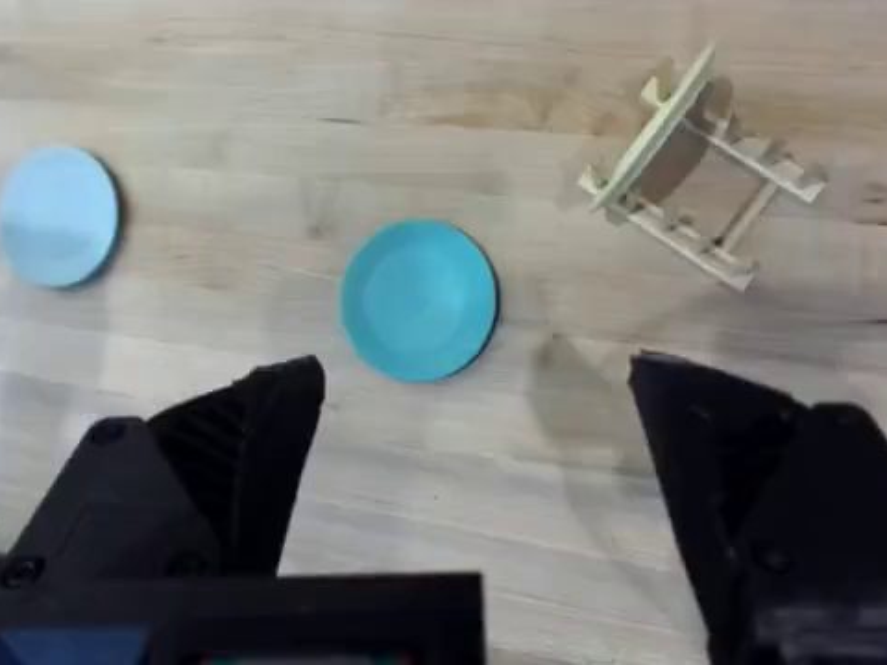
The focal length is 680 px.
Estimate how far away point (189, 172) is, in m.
0.529
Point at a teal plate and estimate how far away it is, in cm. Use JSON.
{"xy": [418, 302], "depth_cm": 48.0}
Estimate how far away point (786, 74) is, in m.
0.429
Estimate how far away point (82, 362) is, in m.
0.551
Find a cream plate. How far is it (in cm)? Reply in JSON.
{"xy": [656, 135], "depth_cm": 34.7}
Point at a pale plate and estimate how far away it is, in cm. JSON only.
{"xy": [60, 218], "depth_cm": 55.1}
